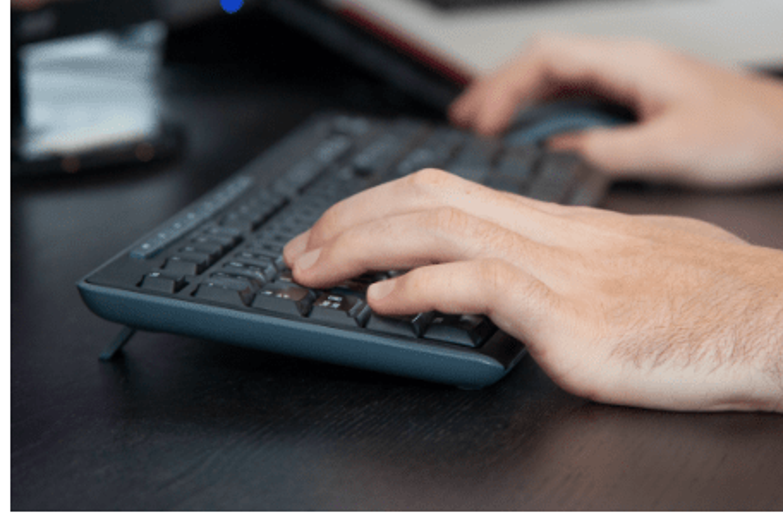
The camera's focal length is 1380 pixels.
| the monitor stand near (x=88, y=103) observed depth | 78.1 centimeters. |
